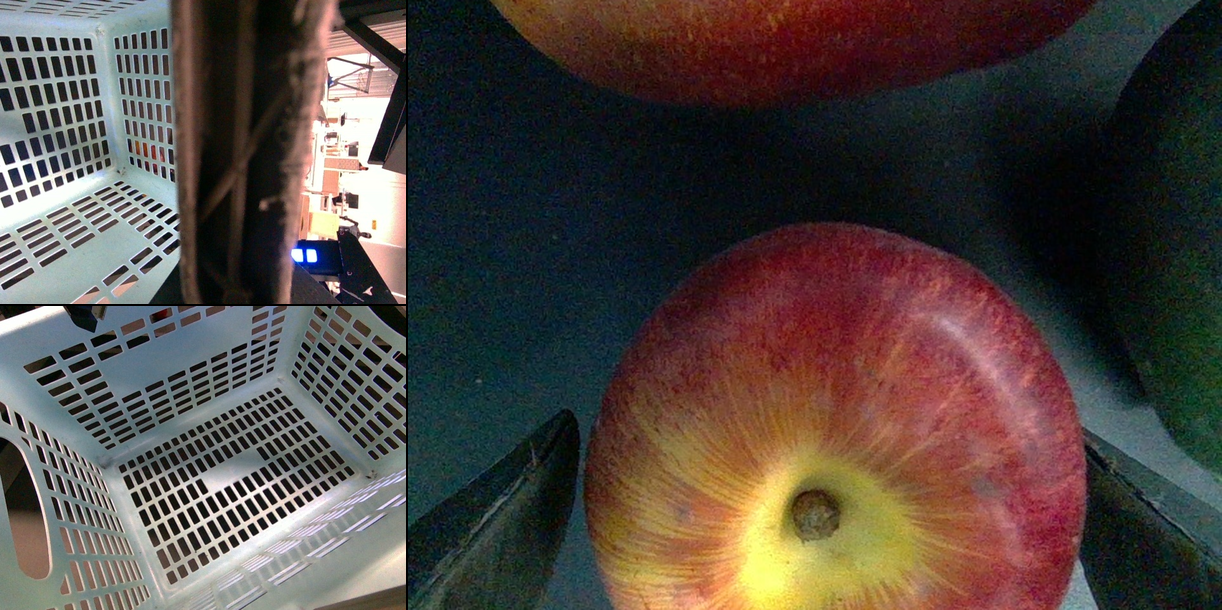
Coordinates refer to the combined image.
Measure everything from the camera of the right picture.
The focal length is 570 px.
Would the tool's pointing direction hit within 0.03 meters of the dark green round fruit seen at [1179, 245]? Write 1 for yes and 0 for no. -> 0
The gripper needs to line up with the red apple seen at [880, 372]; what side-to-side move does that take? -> right: 0.006 meters
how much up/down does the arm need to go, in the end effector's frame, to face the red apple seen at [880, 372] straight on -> up: 0.029 meters
